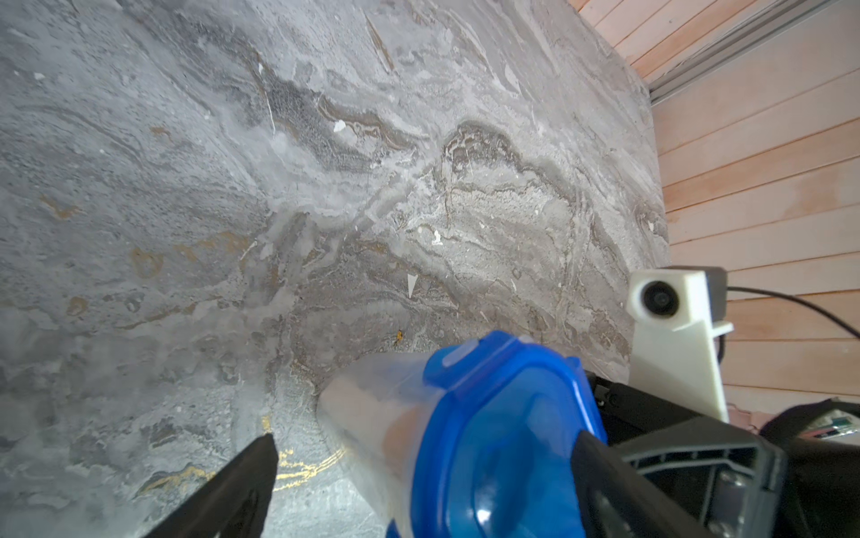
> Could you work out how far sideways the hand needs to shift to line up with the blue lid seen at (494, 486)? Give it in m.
0.025 m to the right.
